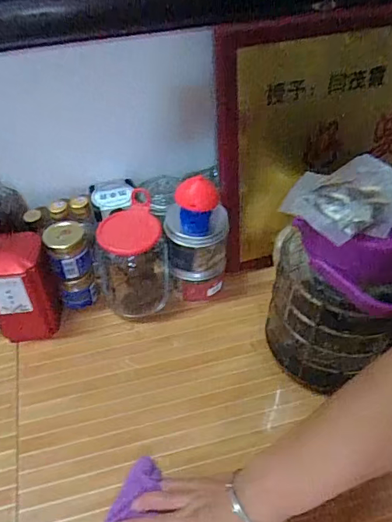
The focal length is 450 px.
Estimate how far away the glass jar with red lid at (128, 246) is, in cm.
62.8
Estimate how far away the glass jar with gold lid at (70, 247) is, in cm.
61.5
